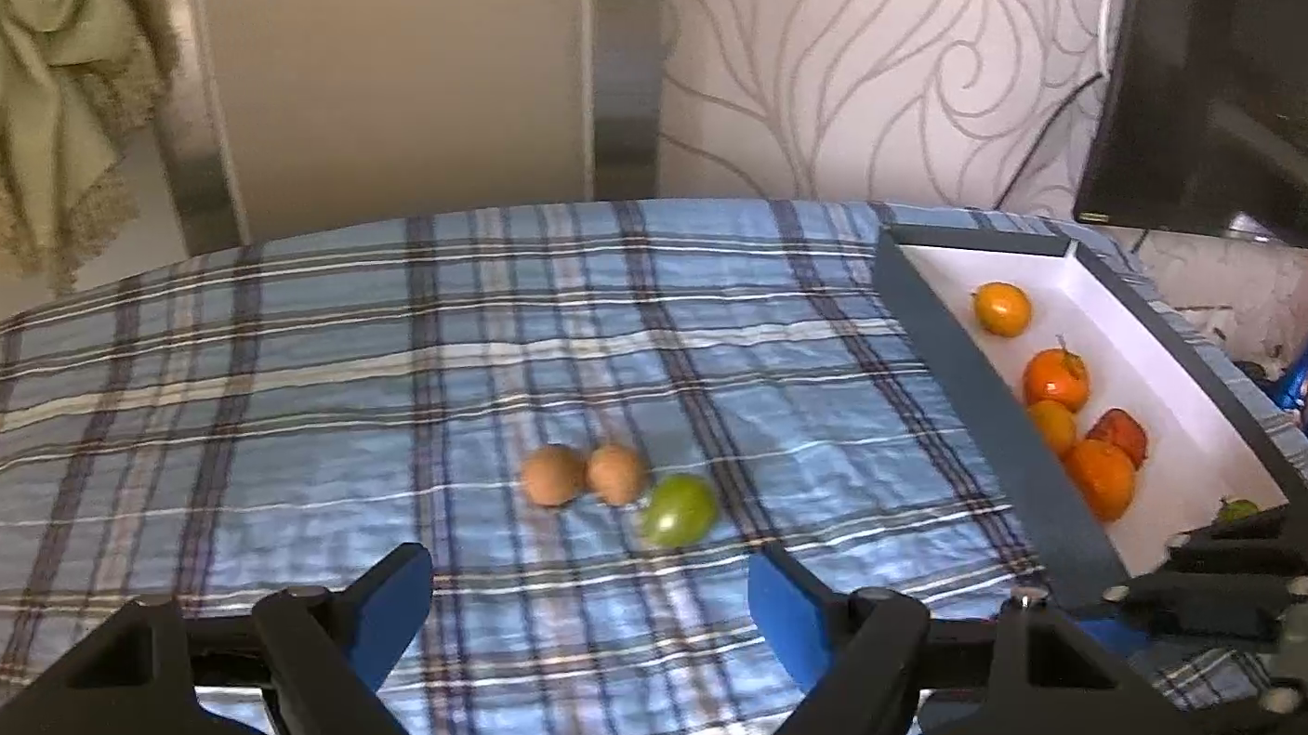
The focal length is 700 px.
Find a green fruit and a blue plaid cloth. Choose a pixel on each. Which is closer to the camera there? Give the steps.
Green fruit: at (684, 506), depth ~ 25.5 cm
Blue plaid cloth: at (219, 430), depth ~ 31.0 cm
Comparison: 25.5 < 31.0
Closer: green fruit
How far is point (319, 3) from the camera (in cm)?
40.6
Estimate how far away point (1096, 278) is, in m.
0.385
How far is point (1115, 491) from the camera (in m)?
0.240
